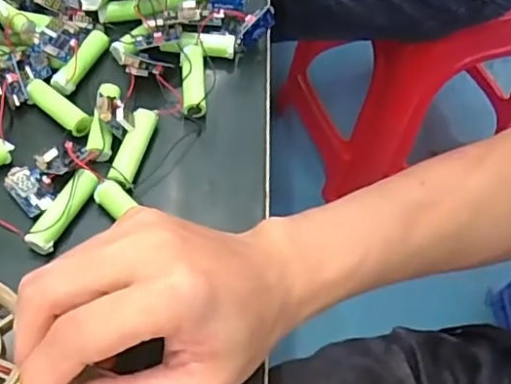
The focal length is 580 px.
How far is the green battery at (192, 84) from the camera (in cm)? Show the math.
Edges: (191, 43), (195, 117)
Actual size ≈ 4.6 cm
Size in the image = √((195 - 191)² + (117 - 43)²) = 74 px
Distance = focal length × actual size / size in the image = 580 × 4.6 / 74 = 36.1 cm
